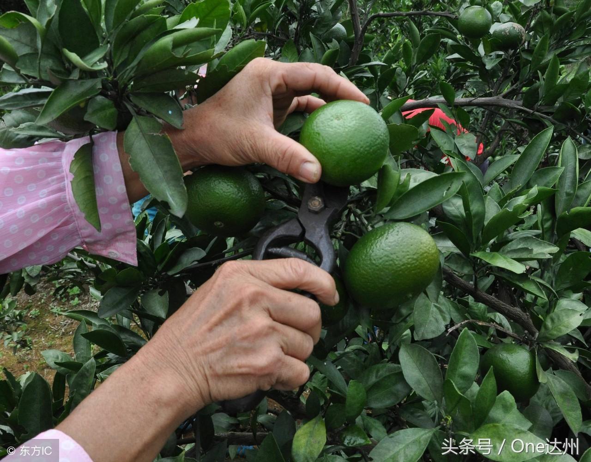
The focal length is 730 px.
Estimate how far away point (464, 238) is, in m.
0.57
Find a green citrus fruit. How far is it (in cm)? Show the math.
Position in the image: (390, 265)
Opposite edges: (349, 291), (432, 238)
Size in the image = √((432 − 349)² + (291 − 238)²) = 98 px
True size ≈ 7.1 cm
Distance from the camera = focal length × true size ÷ size in the image = 730 × 7.1 ÷ 98 = 52.9 cm
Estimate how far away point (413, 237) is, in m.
0.53
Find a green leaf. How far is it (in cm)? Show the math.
Position in the image: (156, 163)
Opposite edges: (133, 117), (182, 215)
Size in the image = √((182 − 133)² + (215 − 117)²) = 110 px
True size ≈ 7.8 cm
Distance from the camera = focal length × true size ÷ size in the image = 730 × 7.8 ÷ 110 = 51.8 cm
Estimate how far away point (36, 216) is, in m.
0.61
